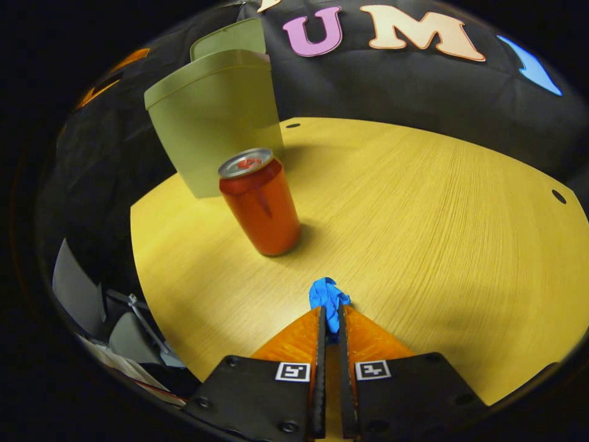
Query: Find the orange pop can. Give the pixel, then the depth in cm.
Result: (x=261, y=201), 17.9 cm
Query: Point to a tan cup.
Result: Can't see any tan cup.
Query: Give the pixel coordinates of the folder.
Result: Can't see any folder.
Query: Where in the image do you see the desktop, and how far from the camera (in cm)?
Result: (x=442, y=202), 23.3 cm
